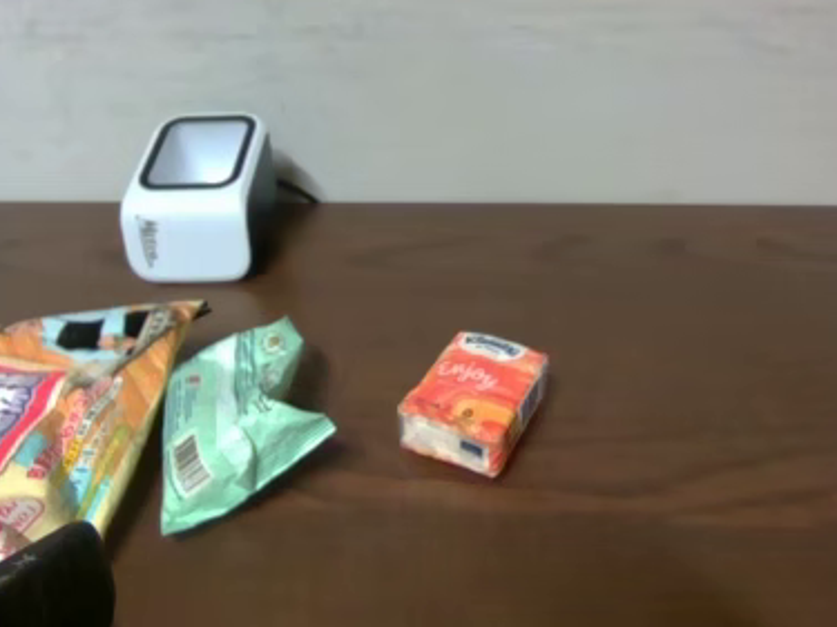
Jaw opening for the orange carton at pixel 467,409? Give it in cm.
approx. 5 cm
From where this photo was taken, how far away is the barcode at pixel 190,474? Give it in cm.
approx. 31 cm
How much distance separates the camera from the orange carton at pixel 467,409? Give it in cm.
approx. 33 cm
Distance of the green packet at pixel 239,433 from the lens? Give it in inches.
approx. 12 in
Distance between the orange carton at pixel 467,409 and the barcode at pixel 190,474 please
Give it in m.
approx. 0.12 m
